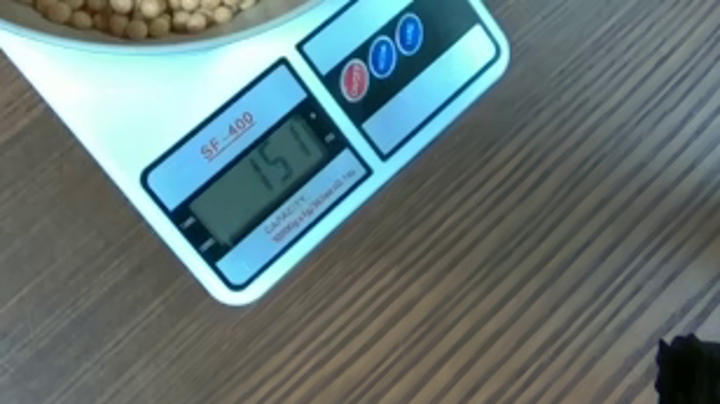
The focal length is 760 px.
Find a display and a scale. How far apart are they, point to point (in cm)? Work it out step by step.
Display: pixel (248, 187), depth ≈ 27.2 cm
Scale: pixel (248, 136), depth ≈ 27.2 cm
Gap across the image ≈ 1.8 cm
Depth gap = 27.2 - 27.2 = 0.0 cm
Straight-line distance = √(gap across the image² + depth gap²) = √(1.8² + 0.0²) = 1.8 cm
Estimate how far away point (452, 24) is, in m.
0.299
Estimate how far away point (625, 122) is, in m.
0.331
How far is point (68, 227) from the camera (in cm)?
27.3
